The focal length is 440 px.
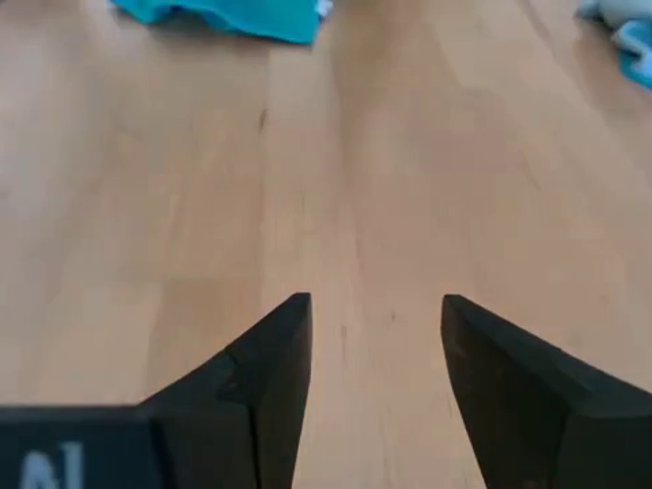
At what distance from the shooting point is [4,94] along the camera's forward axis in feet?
0.999

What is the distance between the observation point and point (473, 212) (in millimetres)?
244

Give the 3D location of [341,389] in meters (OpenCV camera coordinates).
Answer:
(0.006, 0.059, 0.180)

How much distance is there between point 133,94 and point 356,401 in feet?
0.838

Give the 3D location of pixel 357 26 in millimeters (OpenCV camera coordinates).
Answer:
(28, -188, 378)

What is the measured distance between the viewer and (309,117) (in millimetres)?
294

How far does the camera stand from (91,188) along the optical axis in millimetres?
249

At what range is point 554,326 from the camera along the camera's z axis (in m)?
0.199

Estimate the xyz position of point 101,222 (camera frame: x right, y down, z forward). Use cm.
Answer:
(-11.7, -1.2, 23.4)

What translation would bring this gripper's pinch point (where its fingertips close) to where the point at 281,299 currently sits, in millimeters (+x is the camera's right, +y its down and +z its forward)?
(-35, 7, 97)

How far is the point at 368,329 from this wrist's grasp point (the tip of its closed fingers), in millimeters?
91

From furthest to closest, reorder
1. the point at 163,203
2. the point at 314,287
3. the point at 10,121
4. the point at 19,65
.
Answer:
1. the point at 19,65
2. the point at 10,121
3. the point at 163,203
4. the point at 314,287

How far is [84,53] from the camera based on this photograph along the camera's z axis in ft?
1.116

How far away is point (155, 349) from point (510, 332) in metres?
0.154

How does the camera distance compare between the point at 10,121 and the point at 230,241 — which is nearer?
the point at 230,241

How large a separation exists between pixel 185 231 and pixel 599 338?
0.677 feet

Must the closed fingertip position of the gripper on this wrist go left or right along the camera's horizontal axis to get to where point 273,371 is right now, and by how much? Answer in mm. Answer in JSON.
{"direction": "left", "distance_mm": 23}

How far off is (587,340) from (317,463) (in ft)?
0.432

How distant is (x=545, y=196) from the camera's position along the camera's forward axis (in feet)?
0.829

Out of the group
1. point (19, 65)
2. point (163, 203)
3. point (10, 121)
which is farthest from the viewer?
point (19, 65)

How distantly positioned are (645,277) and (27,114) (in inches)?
14.86

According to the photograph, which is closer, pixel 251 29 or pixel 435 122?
pixel 435 122

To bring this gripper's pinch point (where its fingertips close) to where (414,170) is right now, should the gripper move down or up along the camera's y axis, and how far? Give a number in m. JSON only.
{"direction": "up", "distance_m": 0.063}

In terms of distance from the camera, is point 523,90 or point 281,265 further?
point 523,90

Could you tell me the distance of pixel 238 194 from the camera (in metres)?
0.248

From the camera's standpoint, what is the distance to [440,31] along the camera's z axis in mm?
377

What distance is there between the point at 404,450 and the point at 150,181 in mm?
193
